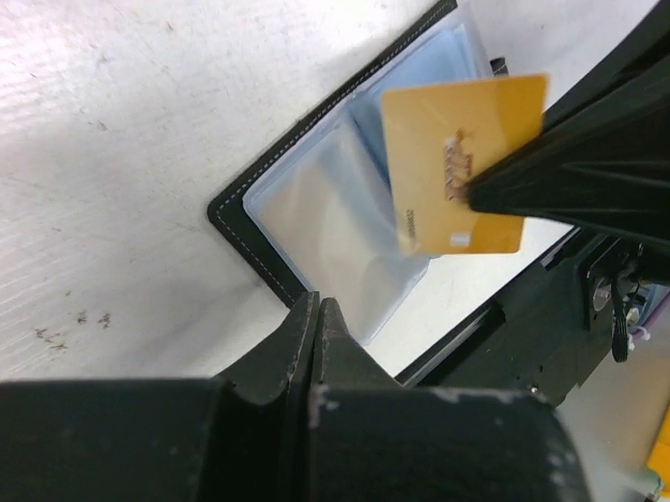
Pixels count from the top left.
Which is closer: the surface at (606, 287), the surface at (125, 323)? the surface at (125, 323)
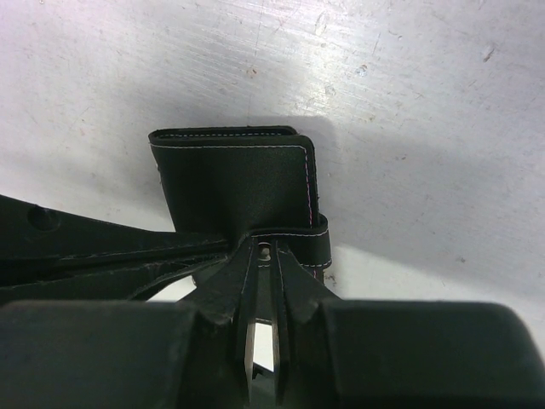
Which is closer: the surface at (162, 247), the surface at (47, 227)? the surface at (47, 227)
